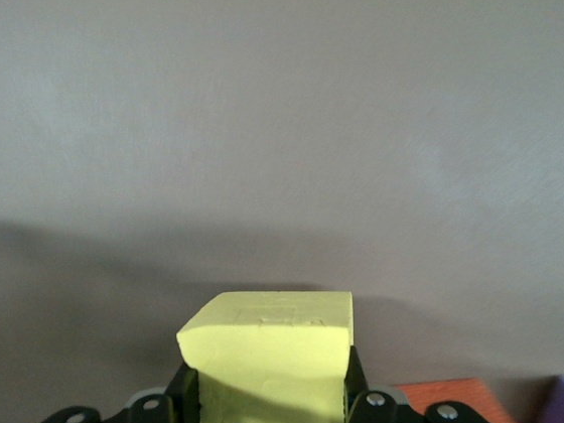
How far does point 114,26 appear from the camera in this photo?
0.802 feet

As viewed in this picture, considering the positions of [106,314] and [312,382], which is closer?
[312,382]

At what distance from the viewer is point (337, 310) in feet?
0.466

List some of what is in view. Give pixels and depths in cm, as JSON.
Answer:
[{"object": "yellow block", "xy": [268, 366], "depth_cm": 12.7}]

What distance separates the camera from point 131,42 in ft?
0.795

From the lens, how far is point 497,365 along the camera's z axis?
204 mm

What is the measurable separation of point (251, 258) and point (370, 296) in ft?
0.235

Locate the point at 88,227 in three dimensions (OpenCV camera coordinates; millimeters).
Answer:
(-121, 10, 249)

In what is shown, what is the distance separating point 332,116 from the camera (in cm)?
22.0

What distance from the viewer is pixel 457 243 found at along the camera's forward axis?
0.207 m

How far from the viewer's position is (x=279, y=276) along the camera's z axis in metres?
0.226

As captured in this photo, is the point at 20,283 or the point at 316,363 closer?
the point at 316,363

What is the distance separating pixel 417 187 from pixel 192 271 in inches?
5.48

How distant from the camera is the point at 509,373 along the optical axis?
0.202 m

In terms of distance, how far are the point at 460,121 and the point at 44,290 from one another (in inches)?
10.74

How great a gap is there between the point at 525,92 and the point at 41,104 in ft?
0.937

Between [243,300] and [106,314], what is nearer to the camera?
[243,300]

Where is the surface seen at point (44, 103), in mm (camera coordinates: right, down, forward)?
(-150, -68, 254)
